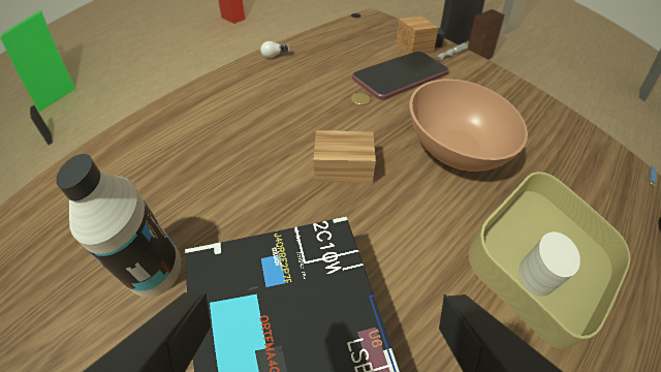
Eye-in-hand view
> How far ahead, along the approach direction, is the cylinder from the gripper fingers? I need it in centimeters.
Around 12.3 centimetres forward.
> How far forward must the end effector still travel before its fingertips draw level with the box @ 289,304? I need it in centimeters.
10.4 centimetres or so.
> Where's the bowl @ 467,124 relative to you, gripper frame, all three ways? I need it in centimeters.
Travel 17.5 centimetres to the right, 7.4 centimetres up and 30.2 centimetres forward.
